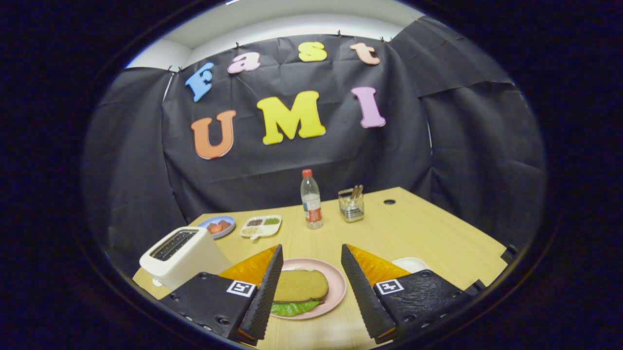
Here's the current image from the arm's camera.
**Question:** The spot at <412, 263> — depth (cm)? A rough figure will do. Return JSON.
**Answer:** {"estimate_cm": 25}

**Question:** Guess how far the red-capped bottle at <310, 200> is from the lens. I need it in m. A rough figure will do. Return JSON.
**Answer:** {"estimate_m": 0.51}

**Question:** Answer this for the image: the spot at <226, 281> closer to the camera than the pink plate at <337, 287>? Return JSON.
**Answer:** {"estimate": true}

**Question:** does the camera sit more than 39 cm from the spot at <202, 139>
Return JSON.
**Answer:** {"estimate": true}

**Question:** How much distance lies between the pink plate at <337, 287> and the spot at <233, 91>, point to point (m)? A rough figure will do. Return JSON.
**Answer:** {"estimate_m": 1.15}

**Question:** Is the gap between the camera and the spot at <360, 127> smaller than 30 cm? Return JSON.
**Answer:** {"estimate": false}

